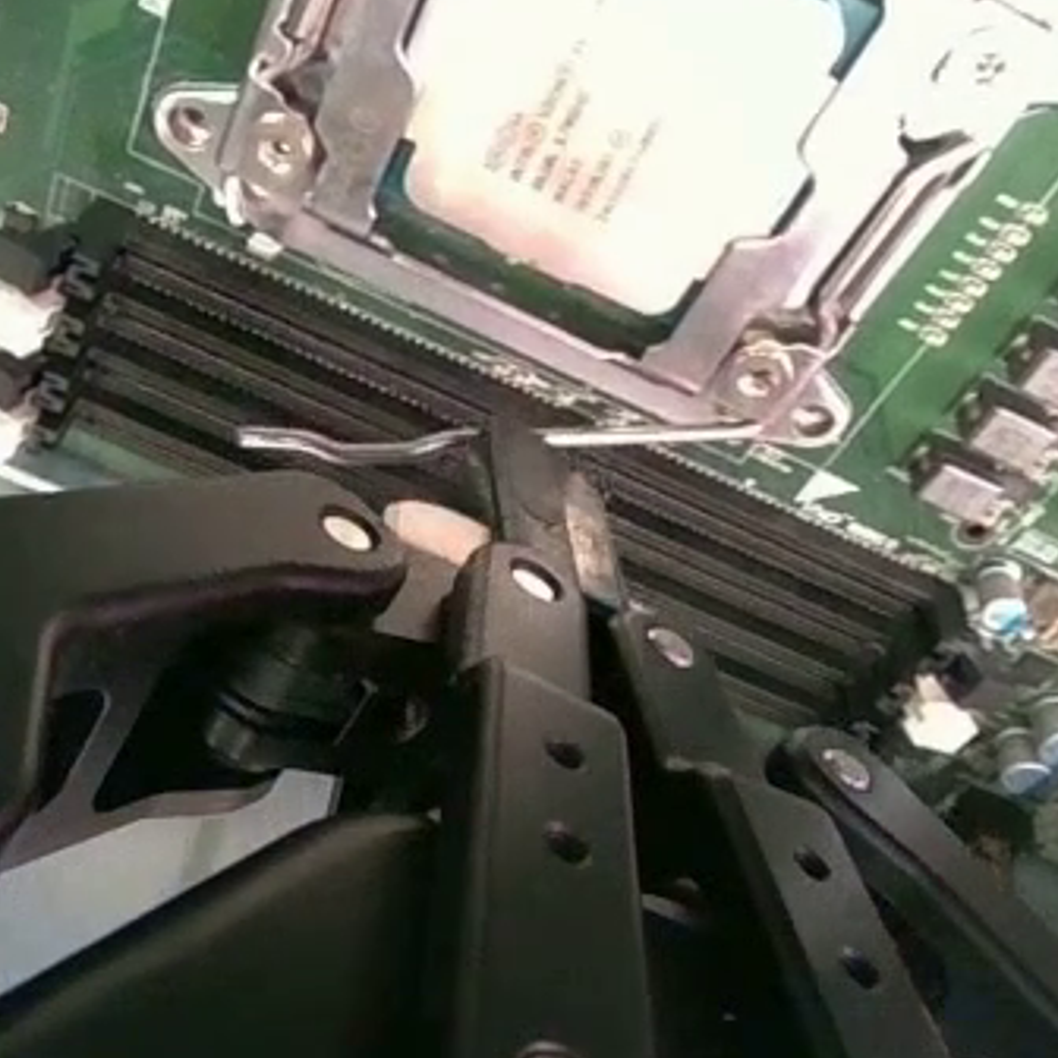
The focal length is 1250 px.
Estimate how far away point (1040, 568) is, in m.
0.190
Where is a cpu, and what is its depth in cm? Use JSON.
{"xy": [650, 77], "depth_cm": 14.4}
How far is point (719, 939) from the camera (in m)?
0.094
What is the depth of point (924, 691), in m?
0.190
